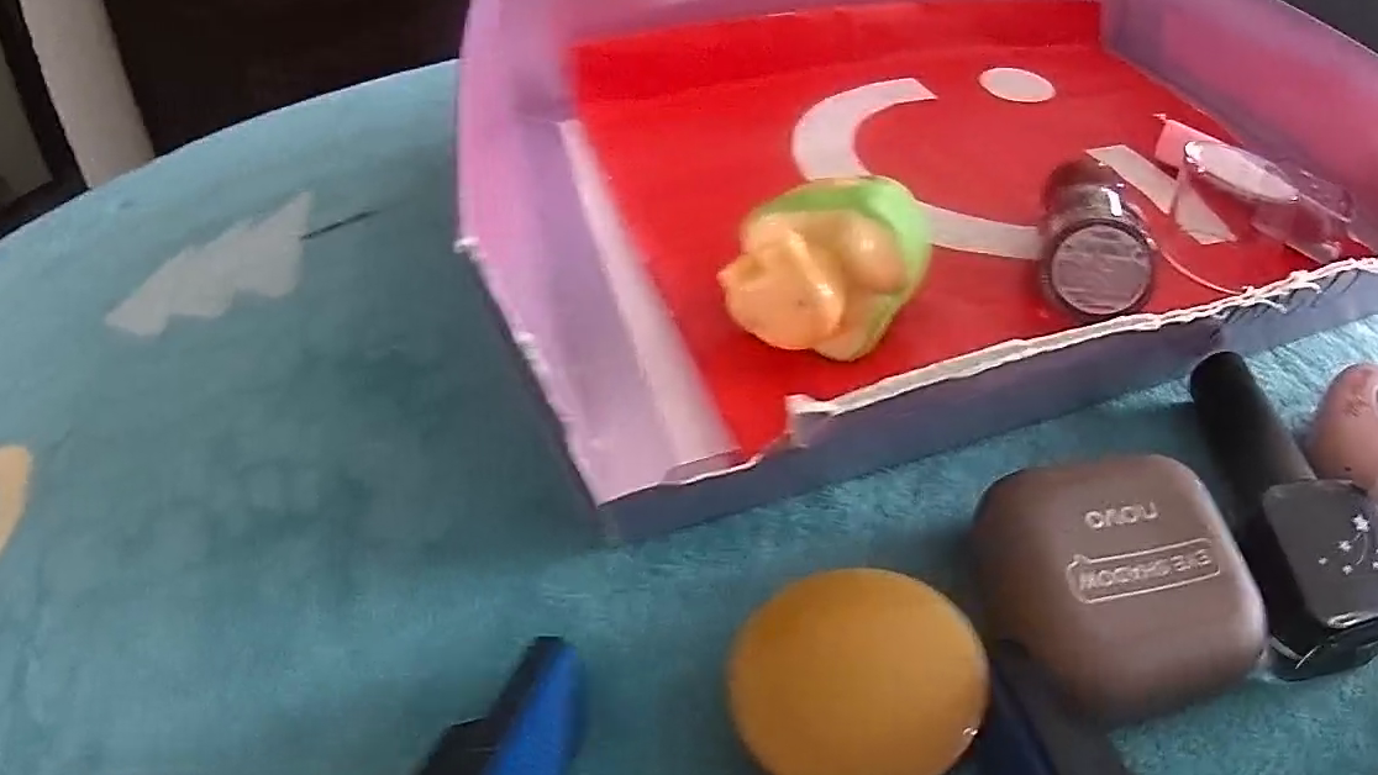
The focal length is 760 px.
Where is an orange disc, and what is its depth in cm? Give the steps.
Pixel: (853, 676)
Edges: (727, 687), (987, 687)
Size in the image = 987 - 727 = 260 px
Actual size ~ 3.7 cm
Depth = focal length * actual size / size in the image = 760 * 3.7 / 260 = 10.8 cm
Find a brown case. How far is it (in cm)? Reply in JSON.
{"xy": [1108, 565], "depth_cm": 11.3}
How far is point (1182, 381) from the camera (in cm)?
16.6
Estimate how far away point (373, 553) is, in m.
0.14
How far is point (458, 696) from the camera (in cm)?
11.9
